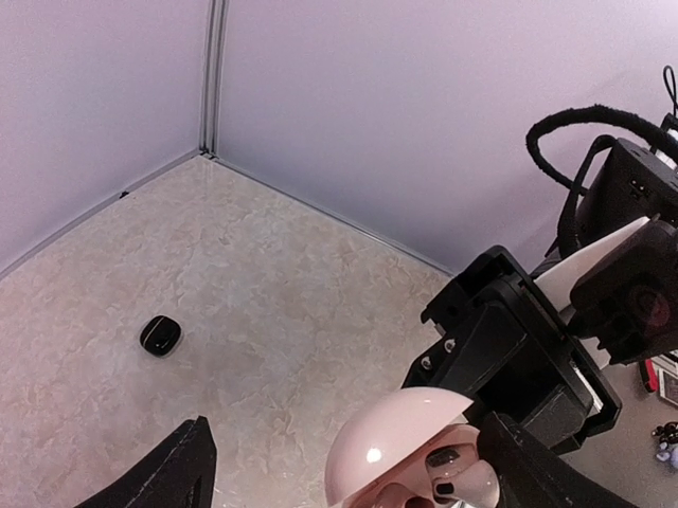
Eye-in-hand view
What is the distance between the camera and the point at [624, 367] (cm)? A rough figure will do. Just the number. 56
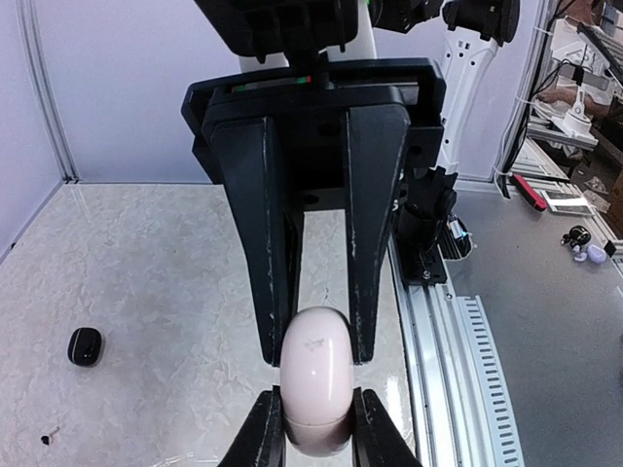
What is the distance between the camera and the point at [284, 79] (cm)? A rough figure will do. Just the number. 11
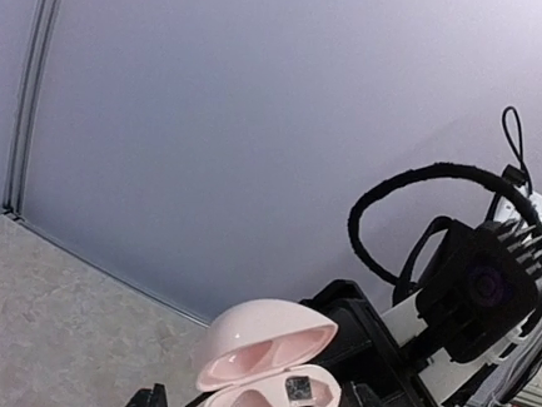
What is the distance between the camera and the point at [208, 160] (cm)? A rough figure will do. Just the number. 70
